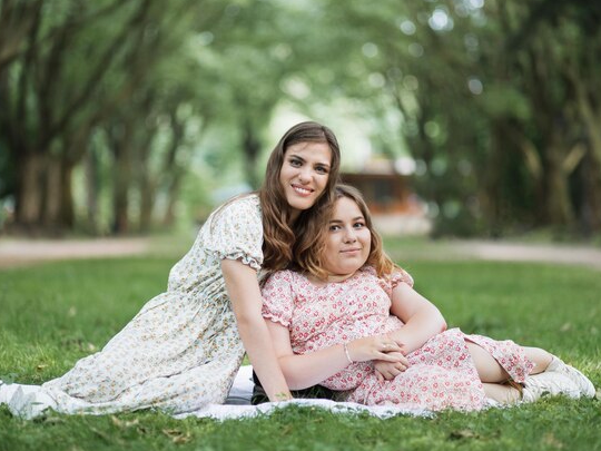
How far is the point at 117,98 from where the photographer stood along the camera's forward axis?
2495 cm

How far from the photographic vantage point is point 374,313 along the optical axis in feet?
15.9

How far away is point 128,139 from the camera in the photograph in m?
31.5

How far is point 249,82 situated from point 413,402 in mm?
24965

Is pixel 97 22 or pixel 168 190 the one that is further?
pixel 168 190

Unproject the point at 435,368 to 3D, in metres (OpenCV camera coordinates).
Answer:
(0.66, 0.69, 4.53)

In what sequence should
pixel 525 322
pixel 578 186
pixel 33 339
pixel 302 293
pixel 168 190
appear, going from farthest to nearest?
pixel 168 190 → pixel 578 186 → pixel 525 322 → pixel 33 339 → pixel 302 293

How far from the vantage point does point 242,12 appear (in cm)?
2820

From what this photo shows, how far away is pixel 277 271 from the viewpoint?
487cm

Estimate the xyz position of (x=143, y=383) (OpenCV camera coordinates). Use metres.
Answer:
(-0.76, 0.77, 4.54)

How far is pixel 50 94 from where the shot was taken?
25059 mm

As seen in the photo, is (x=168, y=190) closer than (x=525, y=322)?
No

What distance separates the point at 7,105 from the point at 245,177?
16500mm

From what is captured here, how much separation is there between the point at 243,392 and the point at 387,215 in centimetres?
5557

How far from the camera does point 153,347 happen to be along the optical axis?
15.2 ft

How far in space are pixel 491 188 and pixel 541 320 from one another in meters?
22.9

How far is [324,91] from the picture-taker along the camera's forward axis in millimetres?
33555

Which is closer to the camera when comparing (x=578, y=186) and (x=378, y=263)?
(x=378, y=263)

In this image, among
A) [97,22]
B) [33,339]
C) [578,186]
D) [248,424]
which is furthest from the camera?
[578,186]

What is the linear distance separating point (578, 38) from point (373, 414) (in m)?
20.7

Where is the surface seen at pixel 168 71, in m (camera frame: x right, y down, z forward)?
(-3.64, -4.23, 25.78)

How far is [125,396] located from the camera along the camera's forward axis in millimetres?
4444

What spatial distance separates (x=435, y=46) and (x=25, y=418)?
74.2 ft
